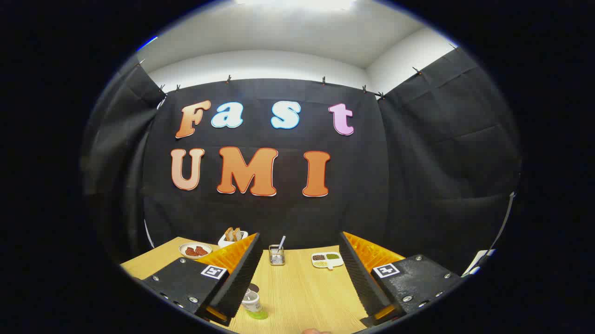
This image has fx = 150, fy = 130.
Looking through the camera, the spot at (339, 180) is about 0.888 metres away.
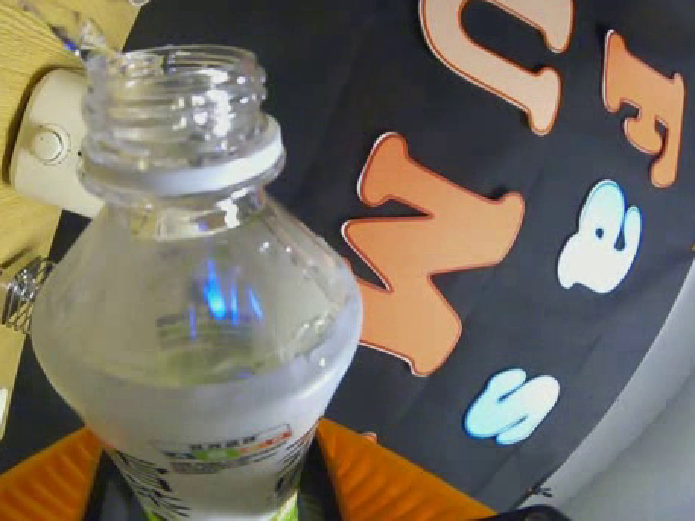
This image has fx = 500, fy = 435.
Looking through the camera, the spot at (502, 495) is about 1.063 metres away.
